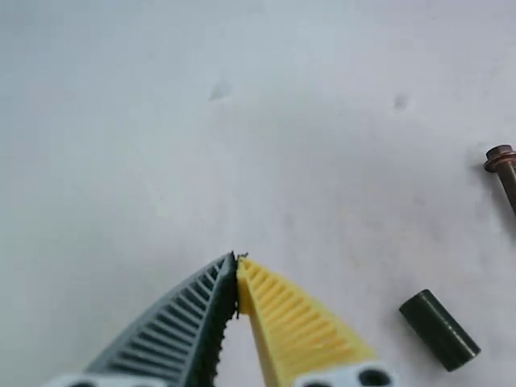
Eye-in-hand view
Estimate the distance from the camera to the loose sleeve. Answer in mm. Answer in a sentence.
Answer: It's 166 millimetres away.
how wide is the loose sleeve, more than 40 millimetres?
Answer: Nope.
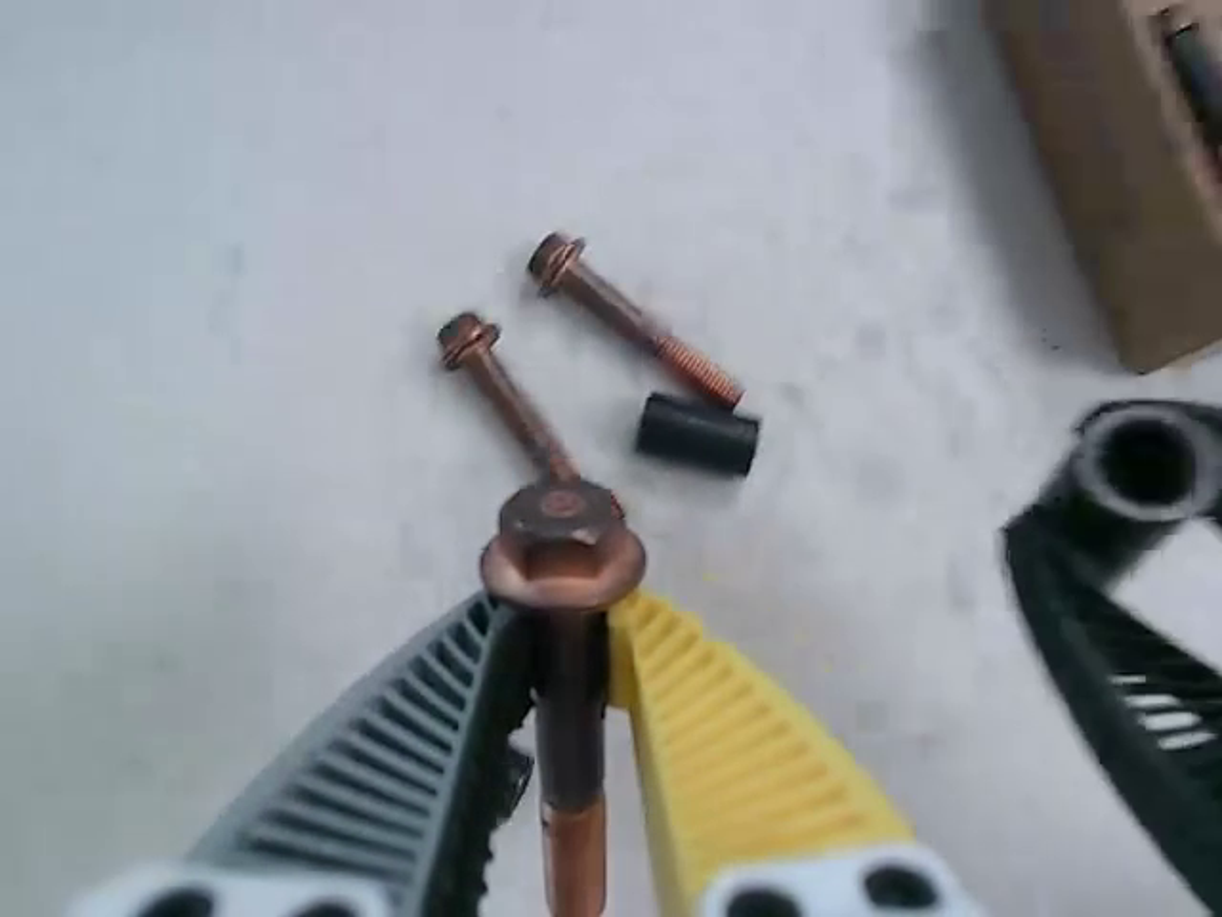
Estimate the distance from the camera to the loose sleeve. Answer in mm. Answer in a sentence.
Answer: It's 241 millimetres away.
